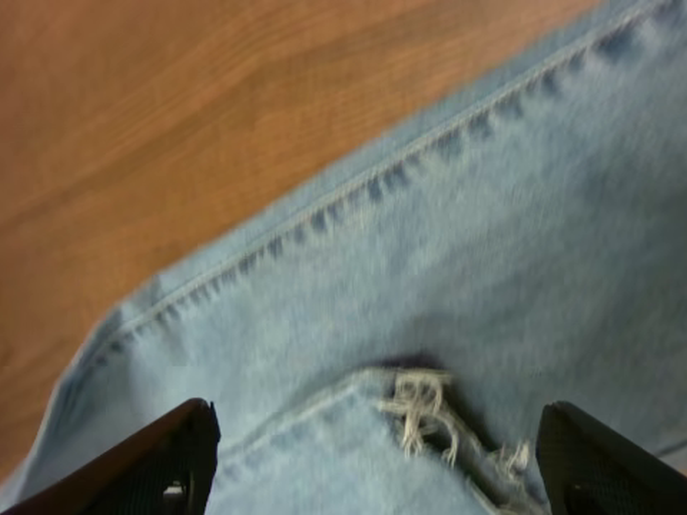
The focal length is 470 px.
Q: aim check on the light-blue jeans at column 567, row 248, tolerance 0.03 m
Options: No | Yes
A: No
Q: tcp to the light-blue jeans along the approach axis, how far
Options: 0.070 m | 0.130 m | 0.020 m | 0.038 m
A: 0.070 m
